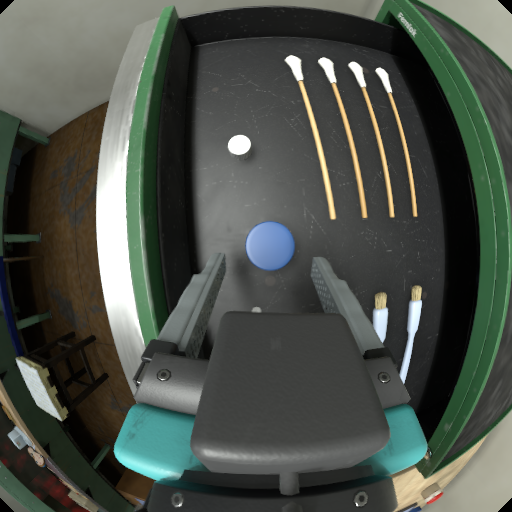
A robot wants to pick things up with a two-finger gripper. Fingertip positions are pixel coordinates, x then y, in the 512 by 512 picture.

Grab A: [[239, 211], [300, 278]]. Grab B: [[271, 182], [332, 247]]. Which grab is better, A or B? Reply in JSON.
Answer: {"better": "A", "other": "misses"}

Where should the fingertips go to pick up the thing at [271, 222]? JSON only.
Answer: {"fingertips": [[259, 278], [278, 212]]}

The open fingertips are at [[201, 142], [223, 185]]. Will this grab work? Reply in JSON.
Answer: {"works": false, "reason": "misses"}

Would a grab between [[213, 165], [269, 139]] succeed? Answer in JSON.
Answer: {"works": true}

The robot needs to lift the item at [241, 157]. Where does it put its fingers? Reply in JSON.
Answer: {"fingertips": [[219, 155], [261, 145]]}

